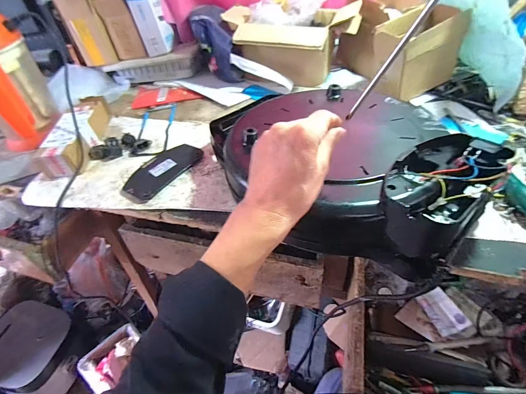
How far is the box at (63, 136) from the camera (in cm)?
70.3
